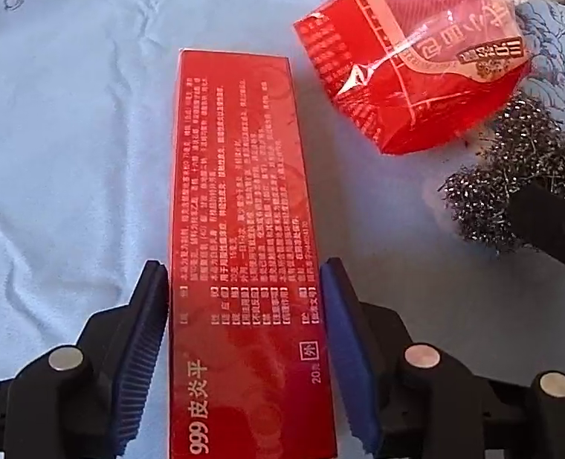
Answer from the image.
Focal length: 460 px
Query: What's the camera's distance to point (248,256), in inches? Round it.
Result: 5 in.
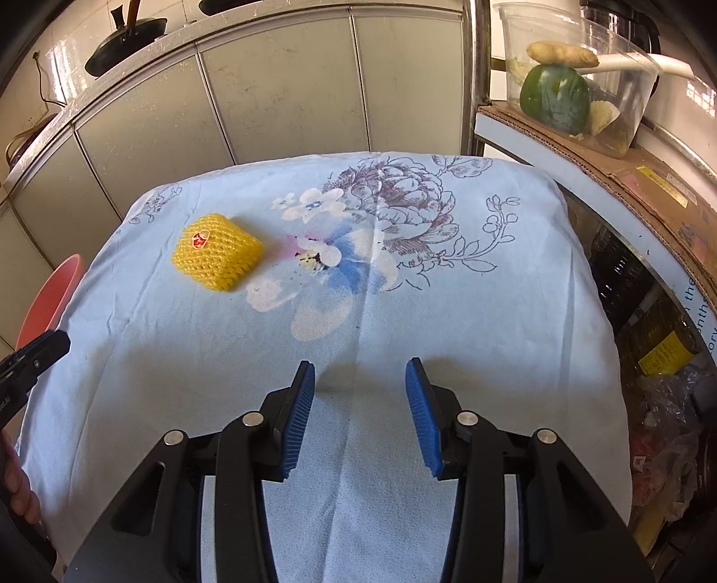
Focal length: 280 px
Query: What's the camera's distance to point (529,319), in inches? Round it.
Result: 5 in.
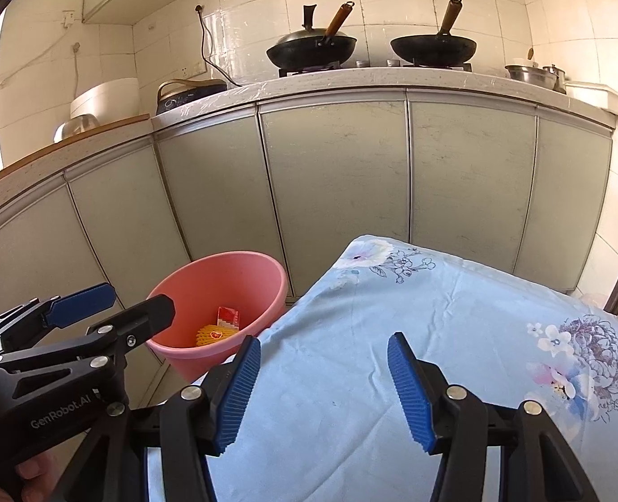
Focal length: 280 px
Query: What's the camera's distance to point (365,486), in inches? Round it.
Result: 6 in.
